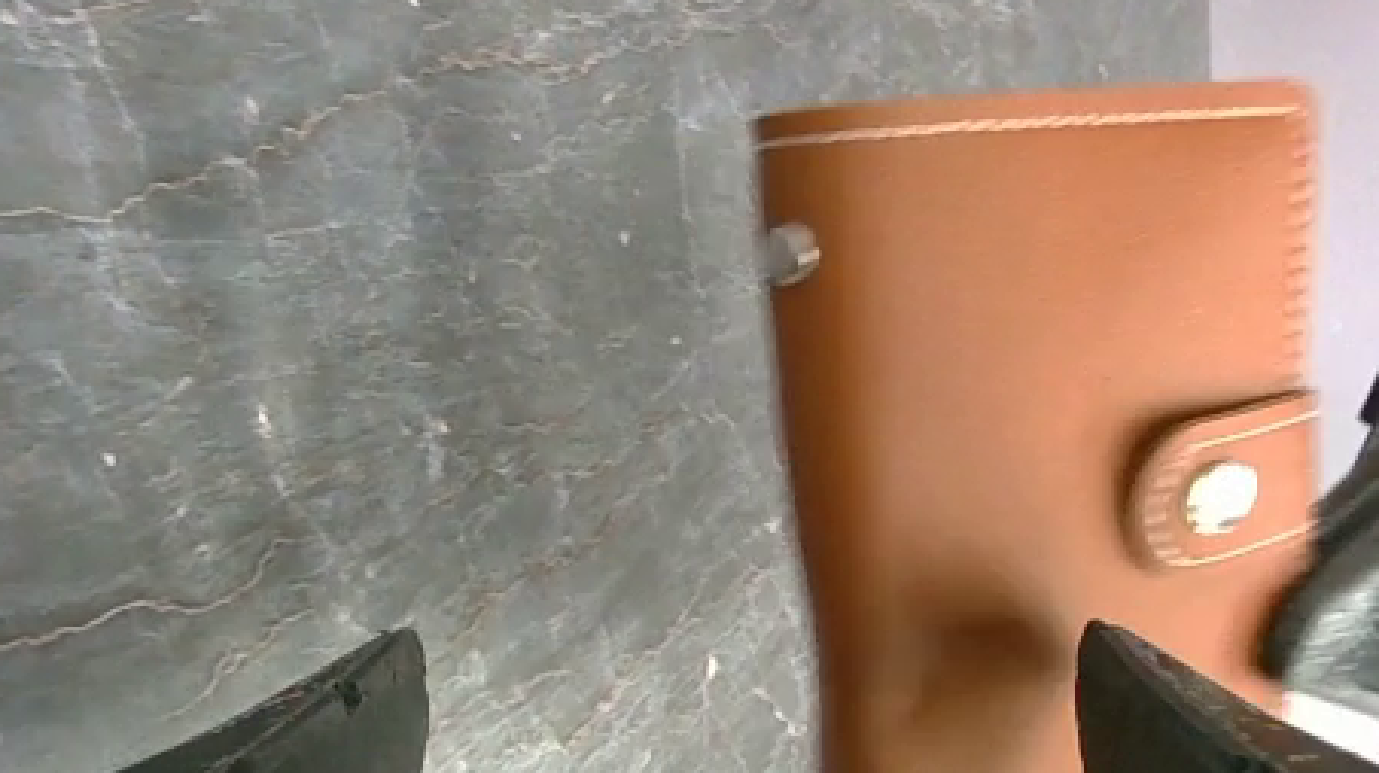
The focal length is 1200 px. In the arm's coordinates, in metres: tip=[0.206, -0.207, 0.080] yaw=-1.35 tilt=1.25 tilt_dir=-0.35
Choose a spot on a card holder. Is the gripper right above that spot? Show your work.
Card holder: pixel (1039, 296)
Where the gripper would land: (747, 669)
Offset right in the picture ≈ 0.009 m
Offset up in the picture ≈ 0.044 m
Picture right, in the arm's axes = (cos(yaw), sin(yaw)) = (cos(-1.35), sin(-1.35)) = (0.219, -0.976)
Picture up, in the arm's axes = (-sin(yaw), cos(yaw)) = (0.976, 0.219)
Move = offset right × picture right + offset up × picture up = 0.009 × (0.219, -0.976) + 0.044 × (0.976, 0.219) = (0.045, 0.001) m
New position = tip + move = (0.206, -0.207) + (0.045, 0.001) = (0.251, -0.206) m
Distance to move = √(0.045² + 0.001²) = 0.045 m
Lined up (within 0.02 m)? 0.045 ≥ 0.02, so no
